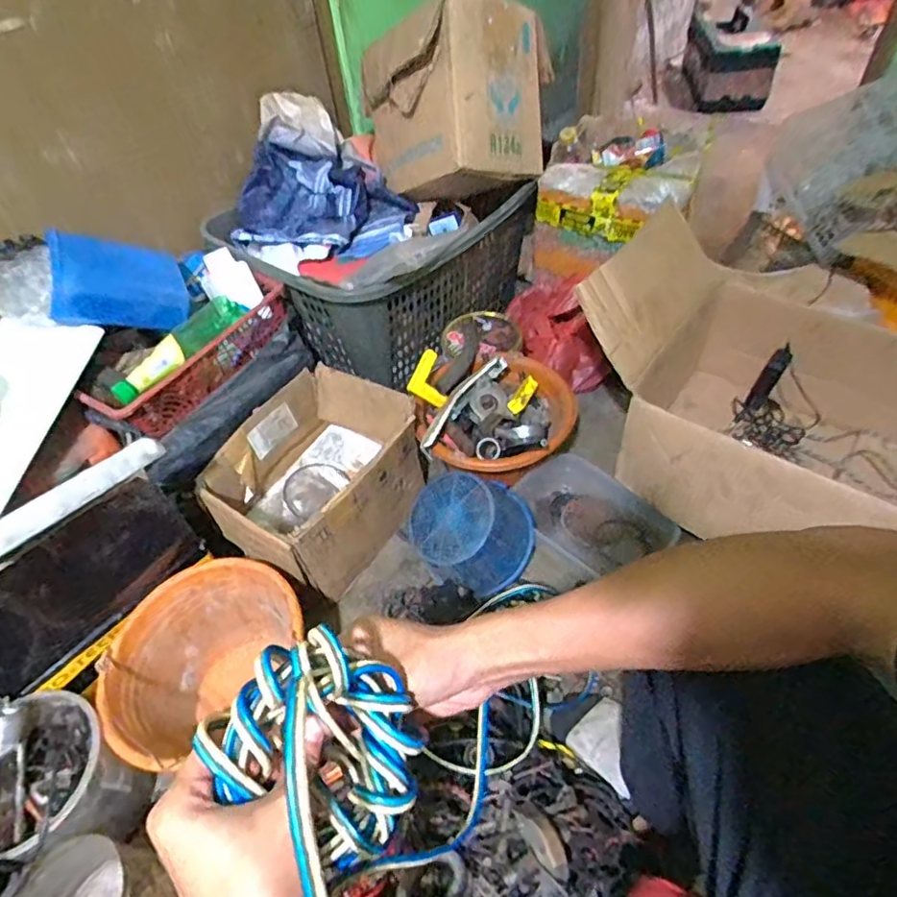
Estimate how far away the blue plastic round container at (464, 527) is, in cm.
90.2
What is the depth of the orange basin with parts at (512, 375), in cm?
96.7
